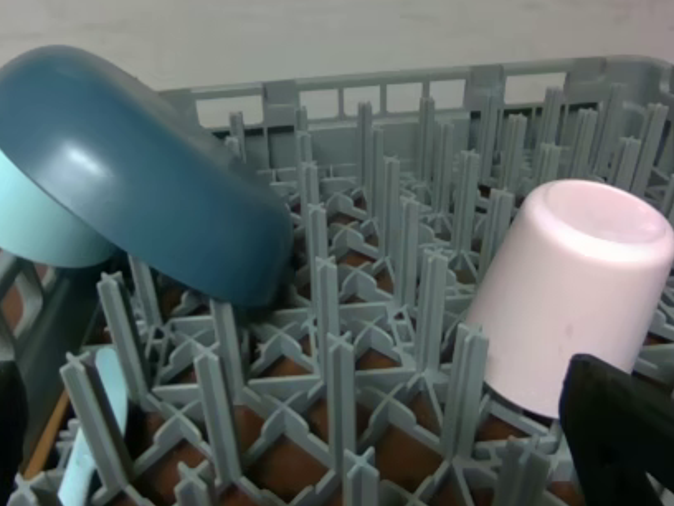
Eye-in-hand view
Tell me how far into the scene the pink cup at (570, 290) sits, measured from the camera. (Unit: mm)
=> 206 millimetres
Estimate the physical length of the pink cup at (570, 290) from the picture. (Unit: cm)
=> 10.4 centimetres
